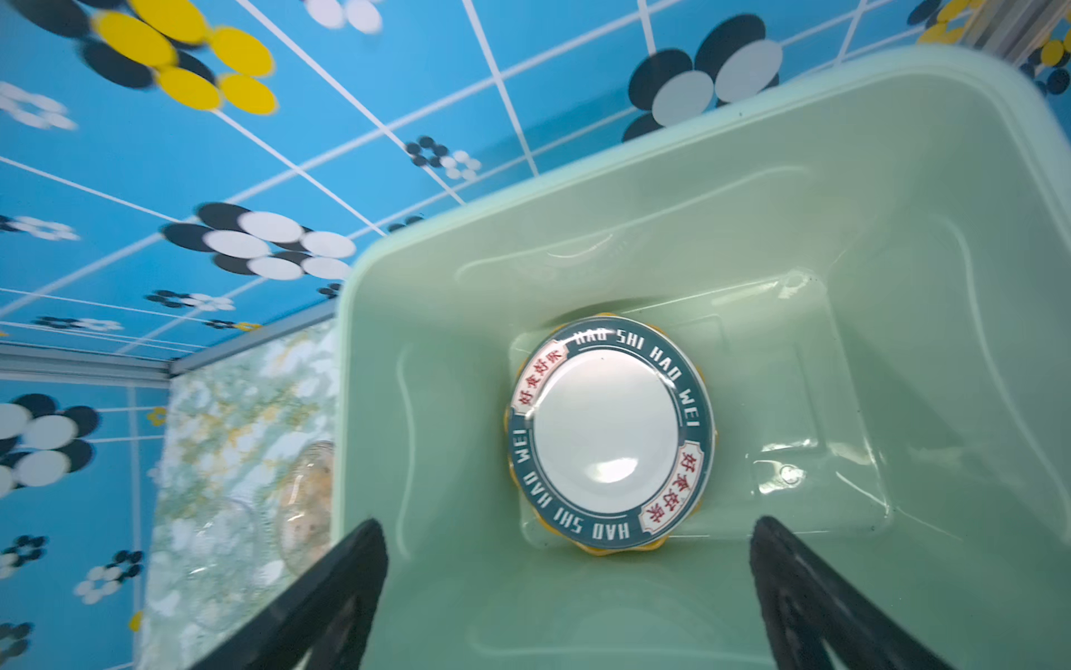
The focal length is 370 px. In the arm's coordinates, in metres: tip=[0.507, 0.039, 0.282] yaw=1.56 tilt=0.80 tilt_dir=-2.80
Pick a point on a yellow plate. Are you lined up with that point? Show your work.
Yellow plate: pixel (601, 546)
Spot straight below the gripper: (652, 473)
Offset right in the image: about -0.043 m
Offset up in the image: about -0.052 m
Image right, in the arm's axes = (cos(yaw), sin(yaw)) = (cos(1.56), sin(1.56)) = (0.011, 1.000)
Image up, in the arm's axes = (-sin(yaw), cos(yaw)) = (-1.000, 0.011)
Move = offset right * image right + offset up * image up = -0.043 * (0.011, 1.000) + (-0.052) * (-1.000, 0.011) = (0.052, -0.044) m
Target = tip + move = (0.507, 0.039) + (0.052, -0.044) = (0.559, -0.005) m
Distance to move = sqrt(0.052^2 + (-0.044)^2) = 0.068 m
Lined up (within 0.02 m)? 0.068 >= 0.02, so no
